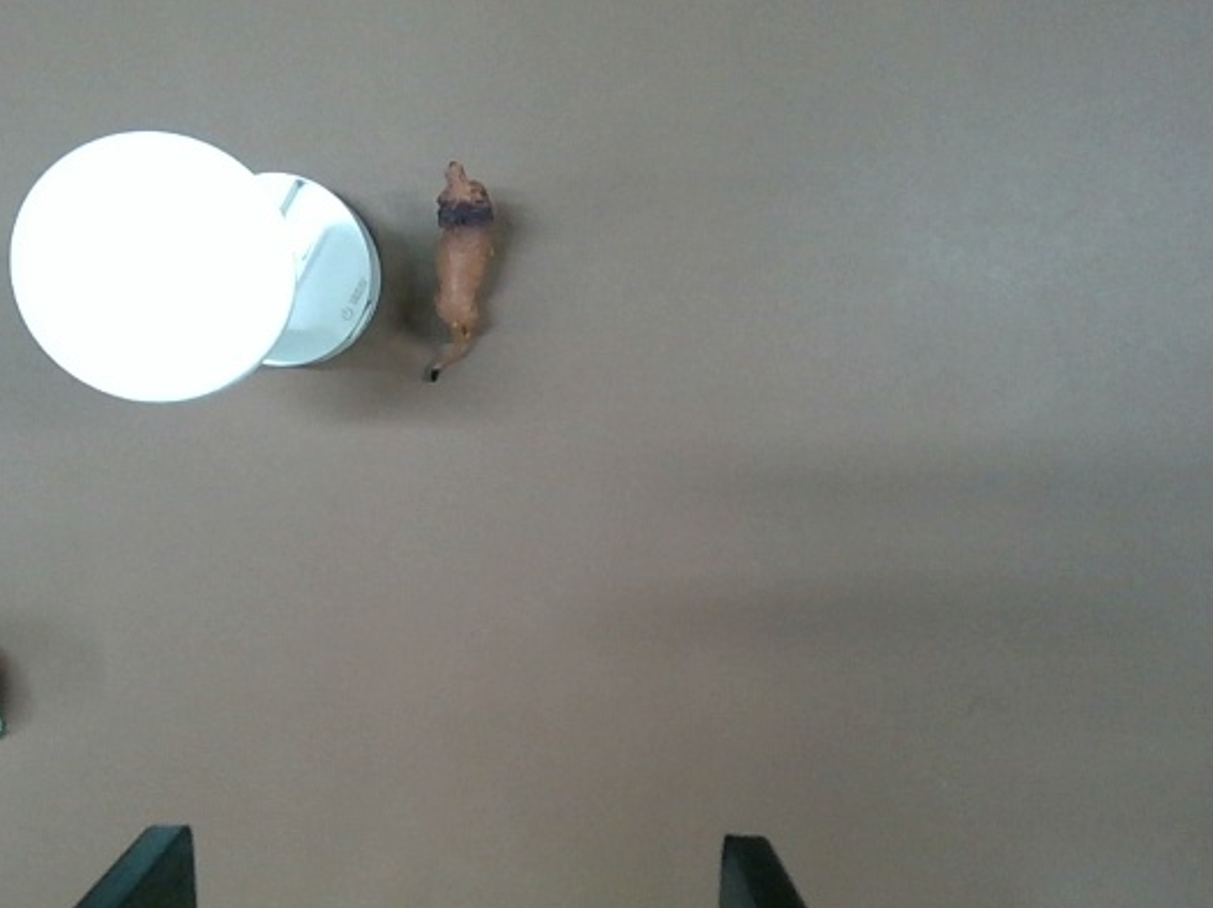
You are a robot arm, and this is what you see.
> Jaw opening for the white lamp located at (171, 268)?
11.0 centimeters
